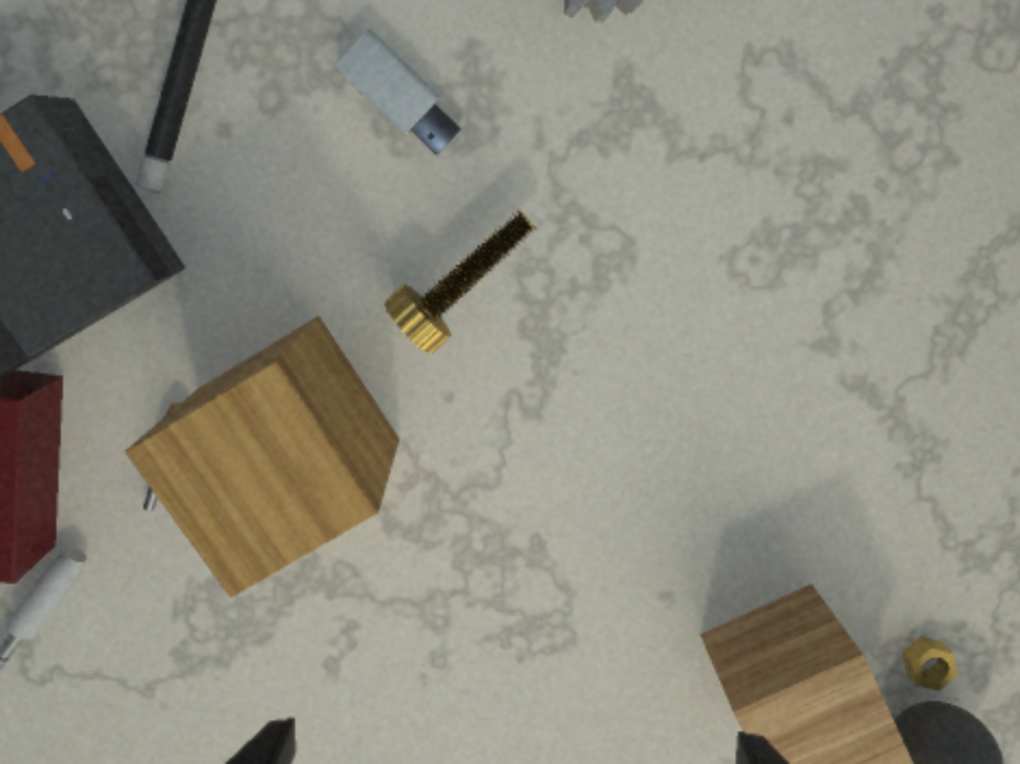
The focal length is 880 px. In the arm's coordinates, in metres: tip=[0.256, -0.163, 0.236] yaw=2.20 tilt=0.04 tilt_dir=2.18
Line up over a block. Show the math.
Block: pixel (270, 459)
Spot straight below the gripper: (500, 432)
Gap right in the image: about -0.067 m
Gap up in the image: about 0.013 m (measured parallel to the ground, though from here the point appears below the landing spot)
Image right, in the arm's axes = (cos(yaw), sin(yaw)) = (cos(2.20), sin(2.20)) = (-0.589, 0.808)
Image up, in the arm's axes = (-sin(yaw), cos(yaw)) = (-0.808, -0.589)
Move = gap right * image right + gap up * image up = -0.067 * (-0.589, 0.808) + 0.013 * (-0.808, -0.589) = (0.029, -0.062) m
Goal = tip + move = (0.256, -0.163) + (0.029, -0.062) = (0.285, -0.225) m
Length of the move = sqrt(0.029^2 + (-0.062)^2) = 0.068 m
Lined up already (within 0.02 m)? 0.068 >= 0.02, so no
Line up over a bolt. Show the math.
Bolt: pixel (469, 270)
Spot straight below the gripper: (500, 432)
Gap right in the image: about -0.012 m
Gap up in the image: about 0.062 m
Image right, in the arm's axes = (cos(yaw), sin(yaw)) = (cos(2.20), sin(2.20)) = (-0.589, 0.808)
Image up, in the arm's axes = (-sin(yaw), cos(yaw)) = (-0.808, -0.589)
Move = gap right * image right + gap up * image up = -0.012 * (-0.589, 0.808) + 0.062 * (-0.808, -0.589) = (-0.043, -0.046) m
Goal = tip + move = (0.256, -0.163) + (-0.043, -0.046) = (0.213, -0.209) m
Length of the move = sqrt((-0.043)^2 + (-0.046)^2) = 0.063 m
Lined up already (within 0.02 m)? 0.063 >= 0.02, so no
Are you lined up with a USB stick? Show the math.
USB stick: pixel (396, 92)
Spot straight below the gripper: (500, 432)
Gap right in the image: about -0.037 m
Gap up in the image: about 0.119 m
Image right, in the arm's axes = (cos(yaw), sin(yaw)) = (cos(2.20), sin(2.20)) = (-0.589, 0.808)
Image up, in the arm's axes = (-sin(yaw), cos(yaw)) = (-0.808, -0.589)
Move = gap right * image right + gap up * image up = -0.037 * (-0.589, 0.808) + 0.119 * (-0.808, -0.589) = (-0.074, -0.100) m
Goal = tip + move = (0.256, -0.163) + (-0.074, -0.100) = (0.182, -0.263) m
Length of the move = sqrt((-0.074)^2 + (-0.100)^2) = 0.124 m
Lined up (within 0.02 m)? 0.124 >= 0.02, so no
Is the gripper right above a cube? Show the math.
Cube: pixel (808, 693)
Spot straight below the gripper: (500, 432)
Gap right in the image: about 0.102 m
Gap up in the image: about -0.073 m
Image right, in the arm's axes = (cos(yaw), sin(yaw)) = (cos(2.20), sin(2.20)) = (-0.589, 0.808)
Image up, in the arm's axes = (-sin(yaw), cos(yaw)) = (-0.808, -0.589)
Move = gap right * image right + gap up * image up = 0.102 * (-0.589, 0.808) + (-0.073) * (-0.808, -0.589) = (-0.001, 0.125) m
Goal = tip + move = (0.256, -0.163) + (-0.001, 0.125) = (0.255, -0.038) m
Length of the move = sqrt((-0.001)^2 + 0.125^2) = 0.125 m
Lined up (within 0.02 m)? 0.125 >= 0.02, so no
